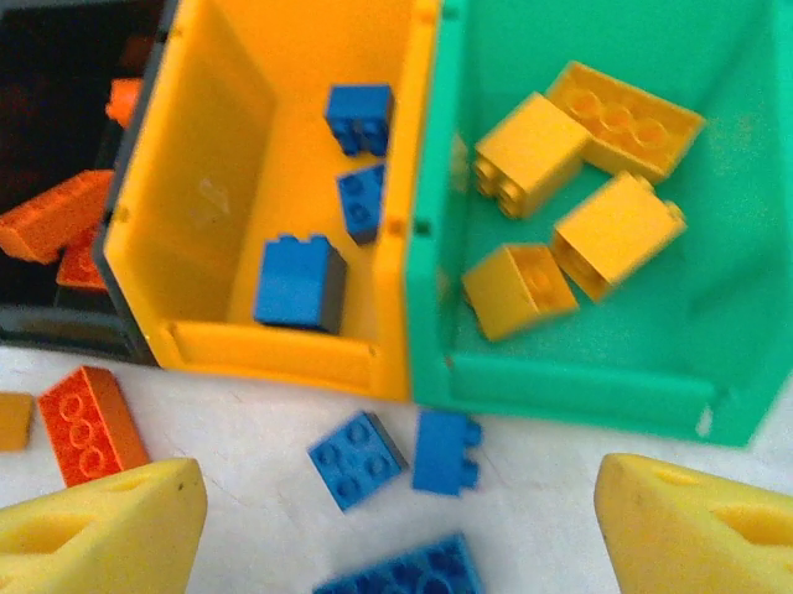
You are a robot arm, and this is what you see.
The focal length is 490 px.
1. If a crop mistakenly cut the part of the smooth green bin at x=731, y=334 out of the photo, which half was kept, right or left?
Left
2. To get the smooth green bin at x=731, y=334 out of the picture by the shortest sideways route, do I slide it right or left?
Right
